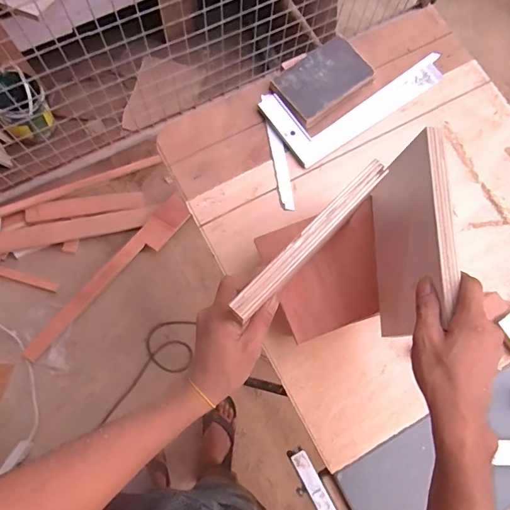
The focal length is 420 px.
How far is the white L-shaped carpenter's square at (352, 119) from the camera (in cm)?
70.8
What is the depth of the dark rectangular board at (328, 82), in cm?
70.6
